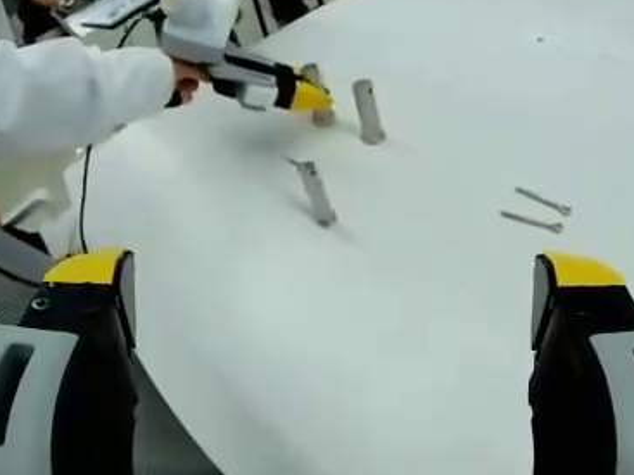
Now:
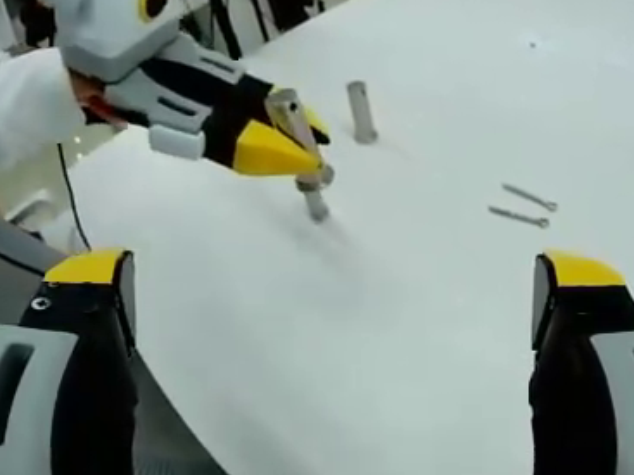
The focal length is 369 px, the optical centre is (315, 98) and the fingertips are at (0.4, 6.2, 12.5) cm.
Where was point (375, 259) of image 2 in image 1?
[384, 264]
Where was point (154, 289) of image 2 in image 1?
[156, 294]
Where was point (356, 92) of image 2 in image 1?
[363, 90]
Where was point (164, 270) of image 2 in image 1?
[166, 273]
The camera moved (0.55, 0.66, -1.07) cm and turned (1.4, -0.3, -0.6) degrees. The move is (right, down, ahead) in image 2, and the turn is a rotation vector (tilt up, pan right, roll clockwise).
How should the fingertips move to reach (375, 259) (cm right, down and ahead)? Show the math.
Same point in image 1: (384, 264)
Lens distortion: significant, but it mostly cancels in the depth
Corrected for the turn = (384, 264) rotated by (-1.4, 0.3, 0.6) degrees = (385, 276)
Shift in y = 276 - 259 = 17 px
Pixels from centre = 276 - 98 = 178 px
Depth = (focal length * move down - pixels from centre * move ahead) / shift = (369 * 0.66 - 178 * (-1.07)) / 17 = (243.54 - (-190.46)) / 17 = 434 / 17 = 25.5 cm
Right of the camera ~ 4.5 cm
Down from the camera ~ 12.1 cm
From the fingertips = (right, down, depth) - fingertips = (4.5, 12.1, 25.5) - (0.4, 6.2, 12.5) = (4.1, 5.9, 13.0) cm
Between the fingers? no
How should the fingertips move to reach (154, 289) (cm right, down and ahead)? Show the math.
Same point in image 1: (156, 294)
Lens distortion: too large to triangulate
Depth by eye ~ 26.6 cm
Right of the camera ~ -14.0 cm
Down from the camera ~ 16.5 cm
From the fingertips = (right, down, depth) - fingertips = (-14.0, 16.5, 26.6) - (0.4, 6.2, 12.5) = (-14.4, 10.3, 14.1) cm
Between the fingers? no
